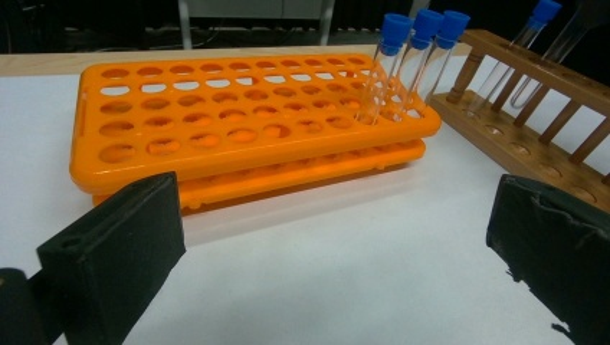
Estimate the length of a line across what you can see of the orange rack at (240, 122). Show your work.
Actual size ~ 23.8 cm
Edges: (74, 138), (439, 123)
Size in pixels = sqrt((439 - 74)**2 + (138 - 123)**2) = 365 px
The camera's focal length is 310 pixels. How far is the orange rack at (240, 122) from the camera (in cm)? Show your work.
Depth = focal length * actual size / size in pixels = 310 * 23.8 / 365 = 20.2 cm
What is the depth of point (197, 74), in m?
0.237
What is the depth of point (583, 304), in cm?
6.2
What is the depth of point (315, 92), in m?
0.251
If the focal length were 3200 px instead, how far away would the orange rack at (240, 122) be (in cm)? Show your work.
Depth = focal length * actual size / size in pixels = 3200 * 23.8 / 365 = 208.7 cm
